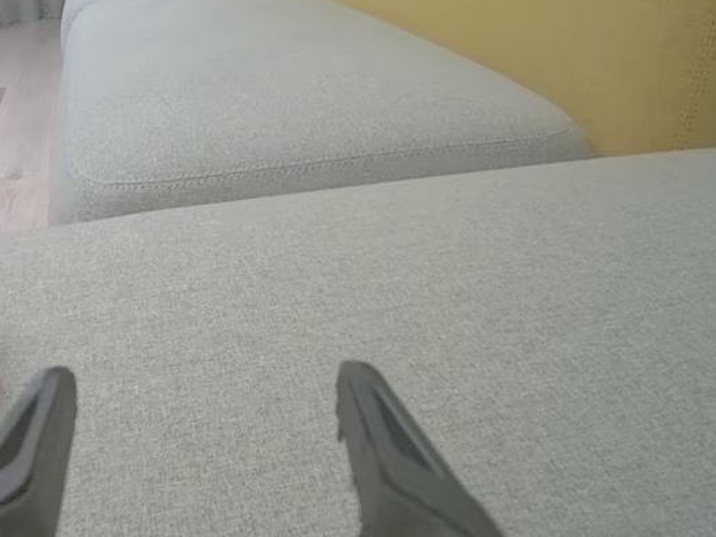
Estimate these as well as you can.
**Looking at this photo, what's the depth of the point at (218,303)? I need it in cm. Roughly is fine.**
About 33 cm

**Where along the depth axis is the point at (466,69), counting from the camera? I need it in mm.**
About 874 mm

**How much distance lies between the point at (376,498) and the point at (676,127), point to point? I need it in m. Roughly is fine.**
About 0.75 m

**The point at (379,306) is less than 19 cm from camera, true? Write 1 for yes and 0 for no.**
0

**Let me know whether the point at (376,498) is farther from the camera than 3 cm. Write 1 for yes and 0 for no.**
1

